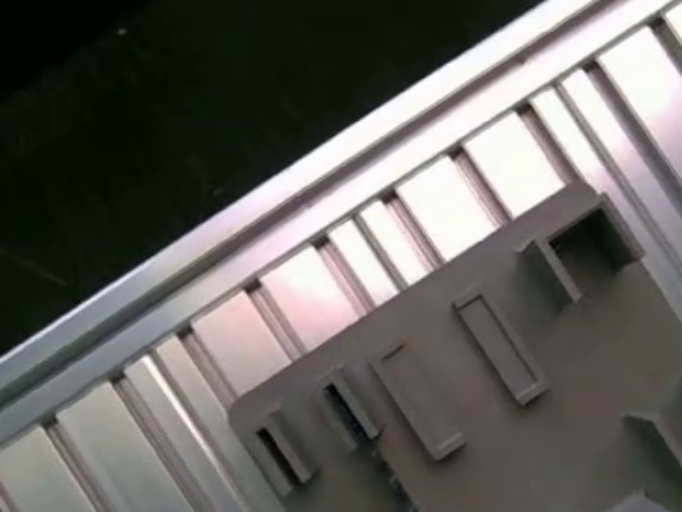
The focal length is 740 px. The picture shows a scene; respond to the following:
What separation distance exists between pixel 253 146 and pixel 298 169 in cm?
87.1

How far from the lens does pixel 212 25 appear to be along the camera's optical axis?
1265 mm

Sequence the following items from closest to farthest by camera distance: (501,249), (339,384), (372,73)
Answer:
(339,384) → (501,249) → (372,73)

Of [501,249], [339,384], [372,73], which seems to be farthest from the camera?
[372,73]

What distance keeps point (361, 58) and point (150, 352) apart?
0.941 metres

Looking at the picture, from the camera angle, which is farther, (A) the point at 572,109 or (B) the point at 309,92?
(B) the point at 309,92

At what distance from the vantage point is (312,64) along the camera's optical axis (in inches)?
48.67

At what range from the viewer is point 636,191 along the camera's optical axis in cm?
35.6

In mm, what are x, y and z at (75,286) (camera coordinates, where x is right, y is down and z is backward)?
(-417, 52, -1225)

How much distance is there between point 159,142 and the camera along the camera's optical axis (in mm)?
1244

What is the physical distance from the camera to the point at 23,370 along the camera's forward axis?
370mm

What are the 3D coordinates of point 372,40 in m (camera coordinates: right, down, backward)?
(0.054, -0.343, -1.232)

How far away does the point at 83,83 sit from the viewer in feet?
4.176

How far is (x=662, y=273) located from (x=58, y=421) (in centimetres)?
30.2

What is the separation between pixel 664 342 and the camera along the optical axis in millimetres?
337

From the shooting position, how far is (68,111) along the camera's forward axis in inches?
49.93

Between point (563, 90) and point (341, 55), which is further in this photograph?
point (341, 55)

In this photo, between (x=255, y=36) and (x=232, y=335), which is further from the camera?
(x=255, y=36)

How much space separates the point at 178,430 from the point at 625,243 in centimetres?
22.5

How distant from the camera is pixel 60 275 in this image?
123.1cm

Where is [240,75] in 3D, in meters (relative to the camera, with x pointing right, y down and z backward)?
(-0.157, -0.285, -1.247)

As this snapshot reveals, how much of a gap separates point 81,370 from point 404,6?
1.005 m

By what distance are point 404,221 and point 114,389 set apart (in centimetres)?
16.3
